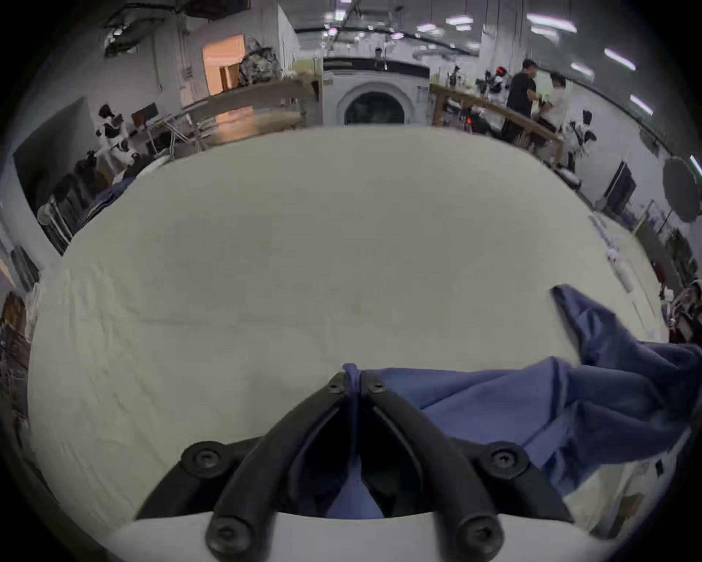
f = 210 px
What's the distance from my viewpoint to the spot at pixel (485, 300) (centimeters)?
21

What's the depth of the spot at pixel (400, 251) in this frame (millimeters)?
234

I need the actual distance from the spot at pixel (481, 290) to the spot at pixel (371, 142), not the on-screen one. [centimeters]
45

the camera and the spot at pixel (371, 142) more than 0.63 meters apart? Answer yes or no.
no

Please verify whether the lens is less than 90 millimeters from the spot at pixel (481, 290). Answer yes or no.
no

